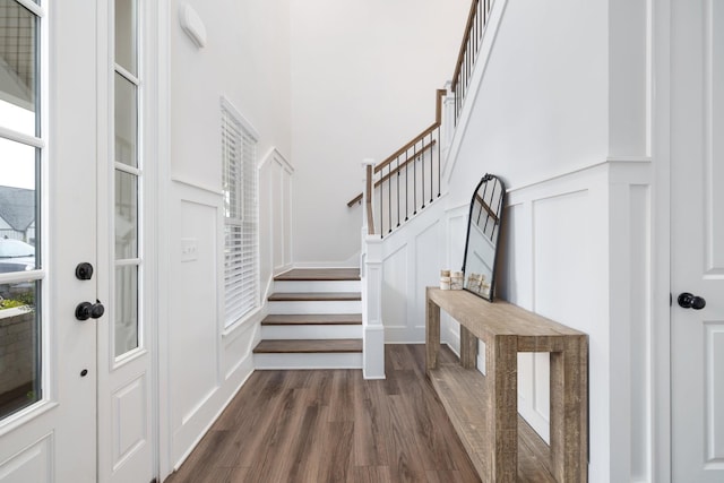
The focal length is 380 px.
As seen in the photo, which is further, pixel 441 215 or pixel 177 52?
pixel 441 215

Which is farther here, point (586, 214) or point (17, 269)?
point (586, 214)

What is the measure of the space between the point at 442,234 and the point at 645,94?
8.80ft

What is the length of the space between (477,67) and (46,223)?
2.94 meters

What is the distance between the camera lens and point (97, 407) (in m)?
1.46

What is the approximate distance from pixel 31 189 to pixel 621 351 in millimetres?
2168

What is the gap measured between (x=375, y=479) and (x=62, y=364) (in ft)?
4.73

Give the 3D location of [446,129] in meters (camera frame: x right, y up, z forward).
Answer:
(0.92, 1.22, 4.16)

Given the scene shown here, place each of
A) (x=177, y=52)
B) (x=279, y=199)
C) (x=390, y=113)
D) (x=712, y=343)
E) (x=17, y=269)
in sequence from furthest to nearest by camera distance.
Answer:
(x=390, y=113) → (x=279, y=199) → (x=177, y=52) → (x=712, y=343) → (x=17, y=269)

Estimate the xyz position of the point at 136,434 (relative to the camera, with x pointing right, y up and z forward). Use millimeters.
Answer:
(-1012, -867, 1713)

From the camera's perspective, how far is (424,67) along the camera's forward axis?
5.52 m

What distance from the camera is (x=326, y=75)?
18.2 ft

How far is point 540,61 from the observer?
6.80 ft

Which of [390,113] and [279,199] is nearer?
[279,199]

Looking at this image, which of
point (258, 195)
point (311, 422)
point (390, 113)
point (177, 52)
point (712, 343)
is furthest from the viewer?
point (390, 113)

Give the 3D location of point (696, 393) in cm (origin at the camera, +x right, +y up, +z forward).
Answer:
(135, -61, 155)

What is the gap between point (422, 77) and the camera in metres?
5.53

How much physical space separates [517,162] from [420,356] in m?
2.18

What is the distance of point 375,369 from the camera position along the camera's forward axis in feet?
10.6

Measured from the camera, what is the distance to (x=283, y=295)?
13.5ft

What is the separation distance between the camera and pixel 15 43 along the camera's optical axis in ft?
3.69

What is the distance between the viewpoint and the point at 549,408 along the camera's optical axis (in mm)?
1938

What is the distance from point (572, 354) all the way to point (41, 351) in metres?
1.98
